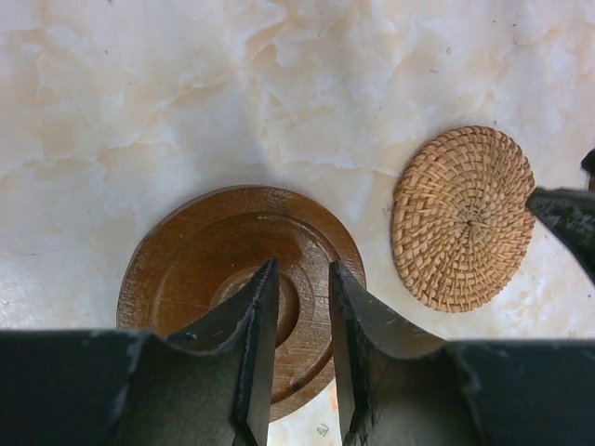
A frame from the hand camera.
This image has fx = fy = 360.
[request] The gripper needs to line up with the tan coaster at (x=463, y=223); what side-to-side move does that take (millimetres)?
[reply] right by 89
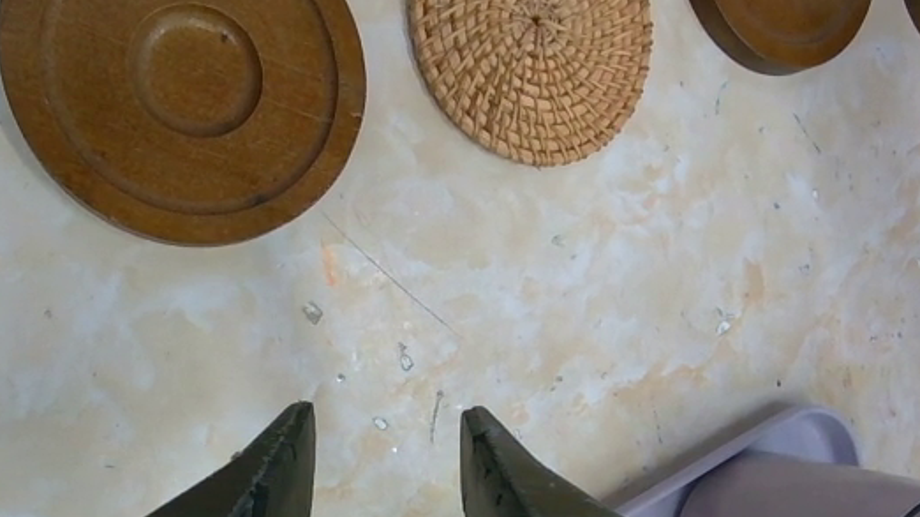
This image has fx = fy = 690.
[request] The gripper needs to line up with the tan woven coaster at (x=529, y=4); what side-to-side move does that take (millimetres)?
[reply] right by 52
